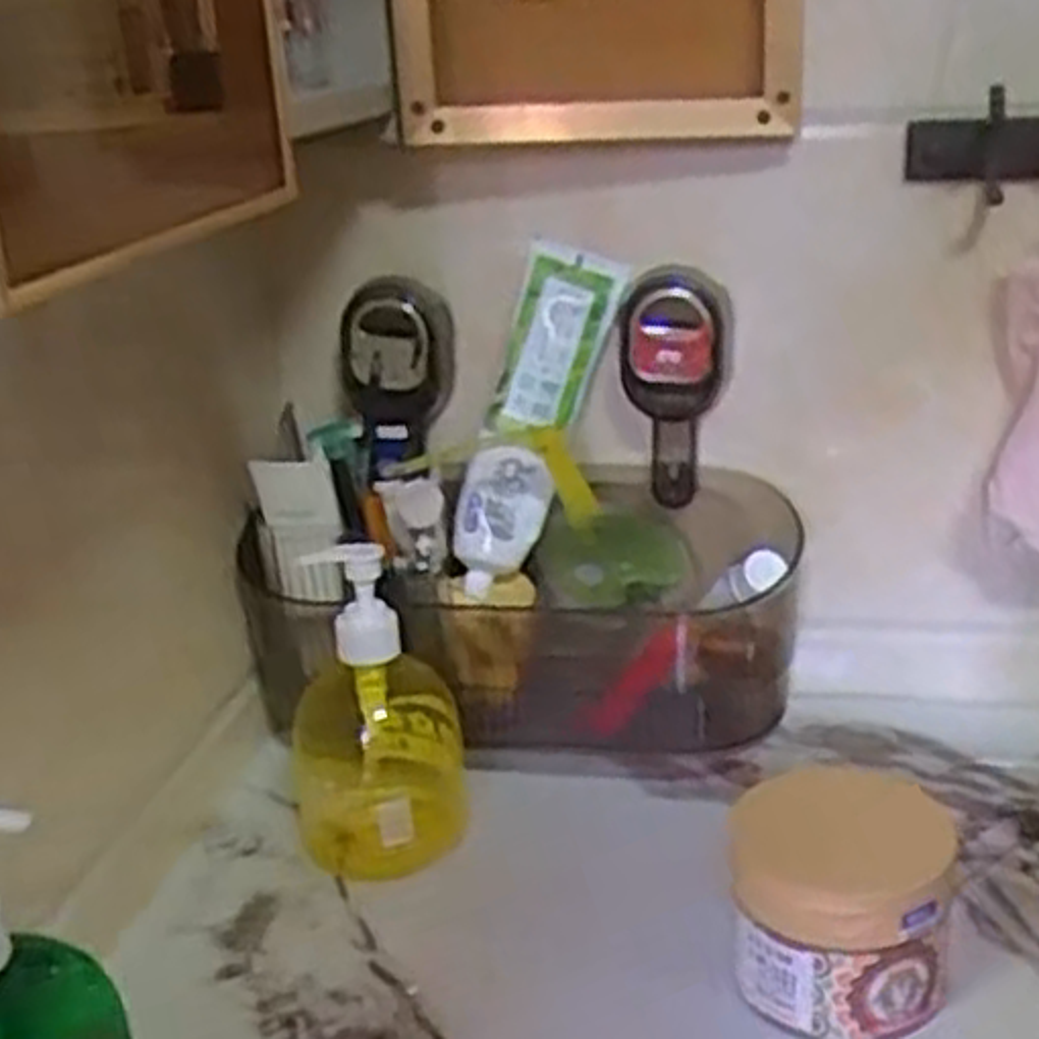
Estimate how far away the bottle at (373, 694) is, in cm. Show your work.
Opposite edges: (358, 541), (388, 879)
Real size ≈ 17.4 cm
Size in pixels = √((388 − 358)² + (879 − 541)²) = 339 px
Focal length ≈ 1340 px
Depth = focal length × real size / size in pixels = 1340 × 17.4 / 339 = 68.8 cm
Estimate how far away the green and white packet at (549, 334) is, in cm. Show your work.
Opposite edges: (572, 245), (523, 427)
Real size ≈ 10.5 cm
Size in pixels = √((572 − 523)² + (427 − 245)²) = 188 px
Depth = focal length × real size / size in pixels = 1340 × 10.5 / 188 = 74.8 cm
